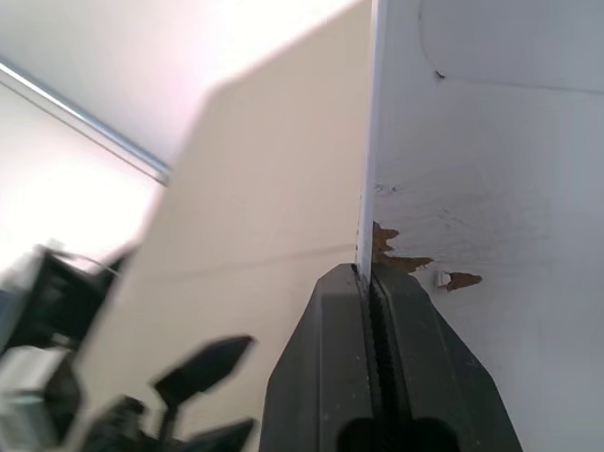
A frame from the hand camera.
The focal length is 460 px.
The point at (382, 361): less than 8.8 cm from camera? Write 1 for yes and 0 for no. 1
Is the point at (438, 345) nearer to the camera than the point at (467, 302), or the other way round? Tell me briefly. The point at (438, 345), by the look of it.
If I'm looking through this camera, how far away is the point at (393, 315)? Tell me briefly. Approximately 7.1 cm.
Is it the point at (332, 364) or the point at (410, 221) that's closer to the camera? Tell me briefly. The point at (332, 364) sits closer.
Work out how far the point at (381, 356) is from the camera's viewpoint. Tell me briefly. It's 6.9 cm away.
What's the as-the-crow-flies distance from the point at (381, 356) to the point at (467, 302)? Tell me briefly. Around 5.0 cm, point to point.
